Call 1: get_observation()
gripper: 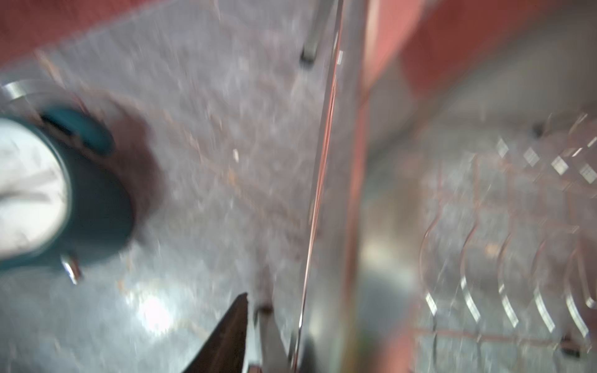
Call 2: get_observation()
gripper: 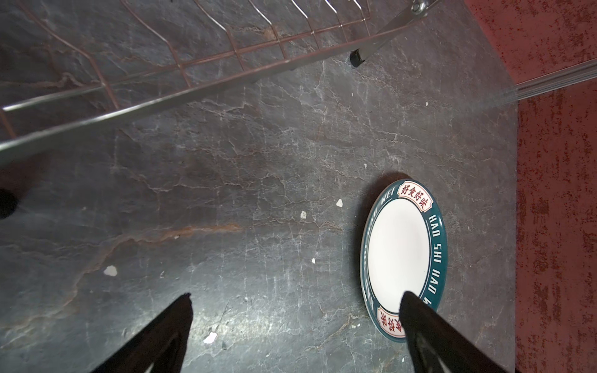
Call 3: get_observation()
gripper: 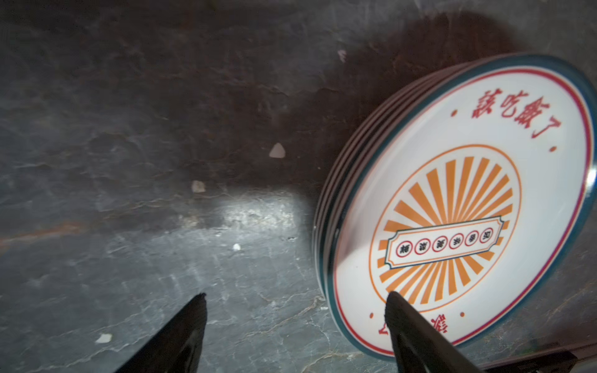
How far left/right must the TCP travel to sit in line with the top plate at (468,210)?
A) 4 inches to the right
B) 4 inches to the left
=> A)
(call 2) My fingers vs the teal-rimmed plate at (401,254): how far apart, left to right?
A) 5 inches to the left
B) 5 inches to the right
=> B)
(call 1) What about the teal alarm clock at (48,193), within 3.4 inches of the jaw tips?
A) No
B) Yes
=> A)
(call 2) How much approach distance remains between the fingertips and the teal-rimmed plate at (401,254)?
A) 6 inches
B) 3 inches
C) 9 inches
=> A)
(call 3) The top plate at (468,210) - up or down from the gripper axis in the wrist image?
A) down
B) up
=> B)
